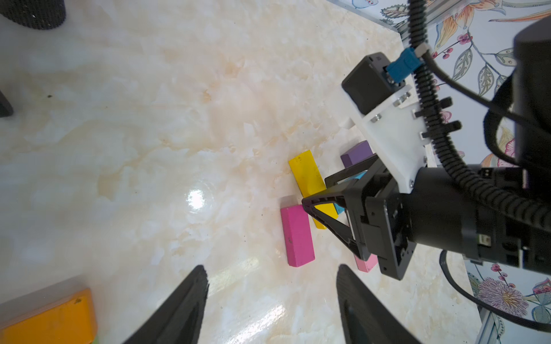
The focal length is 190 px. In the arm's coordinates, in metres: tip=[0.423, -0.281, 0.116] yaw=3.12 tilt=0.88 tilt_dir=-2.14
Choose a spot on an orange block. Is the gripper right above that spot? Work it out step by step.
Orange block: at (64, 321)
Spot straight below the gripper: (215, 250)
Offset right in the picture ≈ -0.092 m
Offset up in the picture ≈ -0.029 m
Picture right, in the arm's axes = (cos(yaw), sin(yaw)) = (cos(3.12), sin(3.12)) = (-1.000, 0.022)
Picture up, in the arm's axes = (-sin(yaw), cos(yaw)) = (-0.022, -1.000)
Move = offset right * picture right + offset up * picture up = -0.092 * (-1.000, 0.022) + (-0.029) * (-0.022, -1.000) = (0.093, 0.027) m
Target = tip + move = (0.423, -0.281) + (0.093, 0.027) = (0.516, -0.254) m
Distance to move = sqrt(0.093^2 + 0.027^2) = 0.097 m
Lined up (within 0.02 m)? 0.097 >= 0.02, so no
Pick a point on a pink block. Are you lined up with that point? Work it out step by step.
Pink block: at (299, 245)
Spot straight below the gripper: (215, 250)
Offset right in the picture ≈ 0.089 m
Offset up in the picture ≈ 0.000 m
Picture right, in the arm's axes = (cos(yaw), sin(yaw)) = (cos(3.12), sin(3.12)) = (-1.000, 0.022)
Picture up, in the arm's axes = (-sin(yaw), cos(yaw)) = (-0.022, -1.000)
Move = offset right * picture right + offset up * picture up = 0.089 * (-1.000, 0.022) + 0.000 * (-0.022, -1.000) = (-0.089, 0.002) m
Target = tip + move = (0.423, -0.281) + (-0.089, 0.002) = (0.334, -0.279) m
Distance to move = sqrt((-0.089)^2 + 0.002^2) = 0.089 m
Lined up (within 0.02 m)? 0.089 >= 0.02, so no
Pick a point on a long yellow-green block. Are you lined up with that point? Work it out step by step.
Long yellow-green block: at (303, 165)
Spot straight below the gripper: (215, 250)
Offset right in the picture ≈ 0.097 m
Offset up in the picture ≈ 0.087 m
Picture right, in the arm's axes = (cos(yaw), sin(yaw)) = (cos(3.12), sin(3.12)) = (-1.000, 0.022)
Picture up, in the arm's axes = (-sin(yaw), cos(yaw)) = (-0.022, -1.000)
Move = offset right * picture right + offset up * picture up = 0.097 * (-1.000, 0.022) + 0.087 * (-0.022, -1.000) = (-0.099, -0.085) m
Target = tip + move = (0.423, -0.281) + (-0.099, -0.085) = (0.324, -0.366) m
Distance to move = sqrt((-0.099)^2 + (-0.085)^2) = 0.130 m
Lined up (within 0.02 m)? 0.130 >= 0.02, so no
